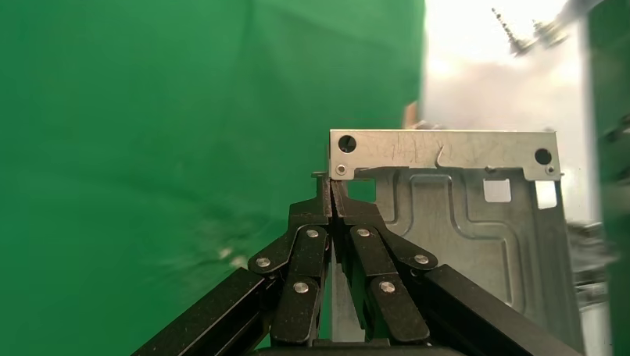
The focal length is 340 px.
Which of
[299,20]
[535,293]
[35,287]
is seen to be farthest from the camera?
[299,20]

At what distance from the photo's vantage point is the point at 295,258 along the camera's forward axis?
103 mm

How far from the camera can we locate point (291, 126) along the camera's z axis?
342mm

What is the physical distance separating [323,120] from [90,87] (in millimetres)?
213

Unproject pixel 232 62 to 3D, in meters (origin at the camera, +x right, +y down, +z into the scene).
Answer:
(-0.081, -0.114, 0.335)

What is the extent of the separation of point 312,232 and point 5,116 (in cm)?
29.3

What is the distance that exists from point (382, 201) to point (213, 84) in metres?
0.229

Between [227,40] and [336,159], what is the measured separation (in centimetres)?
24.0

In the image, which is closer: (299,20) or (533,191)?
(533,191)

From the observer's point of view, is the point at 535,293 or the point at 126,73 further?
the point at 126,73

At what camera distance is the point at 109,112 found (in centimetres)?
29.2

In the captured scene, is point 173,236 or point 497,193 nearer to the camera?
point 497,193

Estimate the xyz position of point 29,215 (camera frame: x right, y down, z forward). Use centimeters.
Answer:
(-22.2, 2.9, 26.0)

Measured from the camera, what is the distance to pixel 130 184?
0.946 feet

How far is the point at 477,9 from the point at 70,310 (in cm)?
56.3

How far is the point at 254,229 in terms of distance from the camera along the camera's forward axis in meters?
0.313

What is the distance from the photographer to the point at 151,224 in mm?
290

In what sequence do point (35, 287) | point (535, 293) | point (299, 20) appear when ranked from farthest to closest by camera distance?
point (299, 20)
point (35, 287)
point (535, 293)

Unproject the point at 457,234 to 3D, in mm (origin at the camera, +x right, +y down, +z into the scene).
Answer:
(68, 27, 162)

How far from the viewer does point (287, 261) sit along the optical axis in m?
0.103

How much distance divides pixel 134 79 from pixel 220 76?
0.075 metres

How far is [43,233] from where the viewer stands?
0.856ft

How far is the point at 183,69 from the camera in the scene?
0.319 meters
